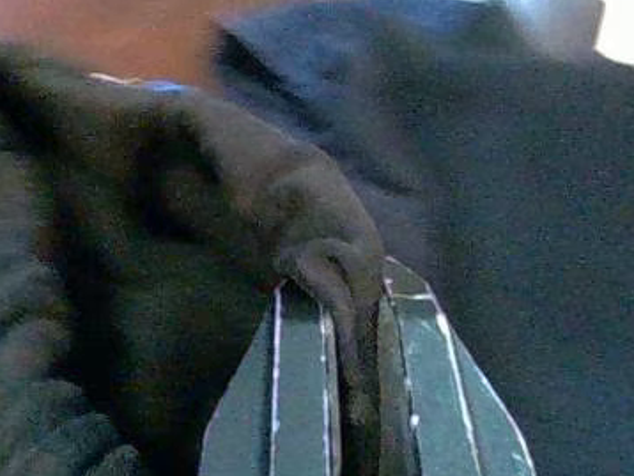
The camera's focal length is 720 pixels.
### So which is further, the point at (385, 390) or the point at (209, 138)?
point at (209, 138)

### Is the point at (69, 445) more remote from the camera than the point at (211, 462)?
Yes

### I'd like the distance from the camera to the point at (394, 356). (in cm)
8.0

